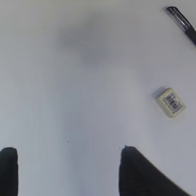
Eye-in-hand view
<question>Side of the eraser at pixel (170, 103) with respect to the end effector: left or right?</question>
<answer>right</answer>
<question>Is the gripper going to be short of the eraser at pixel (170, 103) even after moving 30 centimeters in the direction it points? Write 1 for yes and 0 for no.</question>
<answer>0</answer>
